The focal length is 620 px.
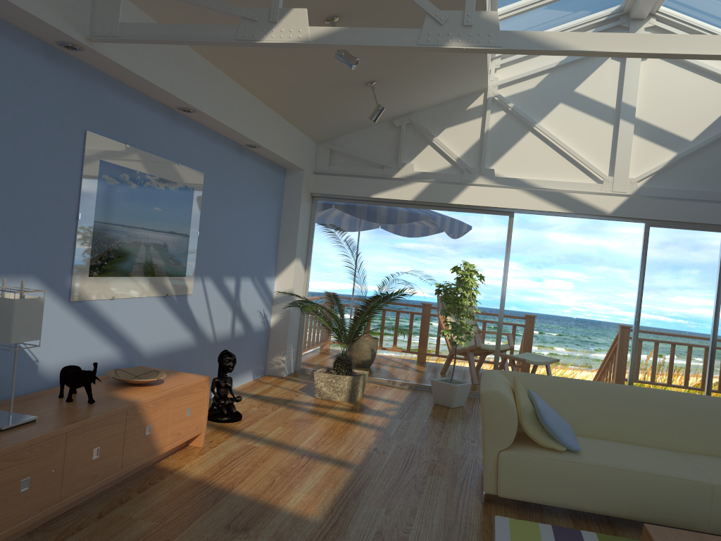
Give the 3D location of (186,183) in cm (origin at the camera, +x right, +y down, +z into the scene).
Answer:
(-126, -63, 455)

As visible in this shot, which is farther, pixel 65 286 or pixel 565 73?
pixel 565 73

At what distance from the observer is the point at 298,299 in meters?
6.85

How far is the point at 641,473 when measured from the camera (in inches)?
130

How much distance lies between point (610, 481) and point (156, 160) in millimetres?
3343

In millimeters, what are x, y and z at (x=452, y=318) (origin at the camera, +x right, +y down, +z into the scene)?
(981, 507, 6667)

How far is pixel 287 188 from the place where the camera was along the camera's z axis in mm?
6618

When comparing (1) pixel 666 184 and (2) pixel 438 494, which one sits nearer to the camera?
(2) pixel 438 494

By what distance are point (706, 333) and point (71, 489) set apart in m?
5.75

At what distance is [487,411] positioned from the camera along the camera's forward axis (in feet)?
11.5

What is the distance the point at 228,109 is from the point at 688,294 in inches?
185

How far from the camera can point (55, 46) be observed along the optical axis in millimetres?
3120

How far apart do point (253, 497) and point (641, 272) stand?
15.1ft

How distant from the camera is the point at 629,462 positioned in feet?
11.1

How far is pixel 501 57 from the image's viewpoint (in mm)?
6562

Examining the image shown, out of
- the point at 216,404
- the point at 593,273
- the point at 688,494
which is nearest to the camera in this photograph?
the point at 688,494

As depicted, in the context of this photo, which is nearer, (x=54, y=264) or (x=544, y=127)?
(x=54, y=264)

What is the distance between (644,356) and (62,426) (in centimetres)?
543

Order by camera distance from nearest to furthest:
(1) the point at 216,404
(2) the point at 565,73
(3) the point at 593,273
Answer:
(1) the point at 216,404
(2) the point at 565,73
(3) the point at 593,273

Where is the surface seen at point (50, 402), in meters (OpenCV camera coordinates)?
(-1.50, 0.64, 3.01)

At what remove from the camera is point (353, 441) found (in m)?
4.49

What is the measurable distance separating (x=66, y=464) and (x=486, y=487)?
2167 mm

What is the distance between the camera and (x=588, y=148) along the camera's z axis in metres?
6.38
